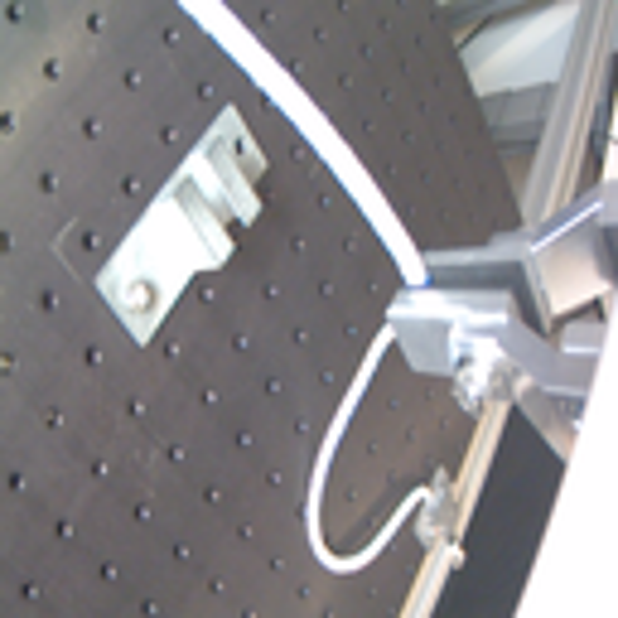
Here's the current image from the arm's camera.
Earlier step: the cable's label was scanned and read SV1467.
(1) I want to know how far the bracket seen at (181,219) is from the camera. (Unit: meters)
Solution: 0.209 meters
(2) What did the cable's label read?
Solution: SV1467
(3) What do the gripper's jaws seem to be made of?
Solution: Silver-grey metal
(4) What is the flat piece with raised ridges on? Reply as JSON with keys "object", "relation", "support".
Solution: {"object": "flat piece with raised ridges", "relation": "on", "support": "dark board with rows of dots"}
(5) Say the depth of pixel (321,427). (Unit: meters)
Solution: 0.284 meters
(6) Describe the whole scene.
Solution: A dark board covered in rows of small dots fills much of the view, with a silvery metal bracket on it. On the right, grey metal jaws are at a white cable, with a thick length above them and a thinner loop below. A light-coloured rail runs along the lower right, beside a bright white area.
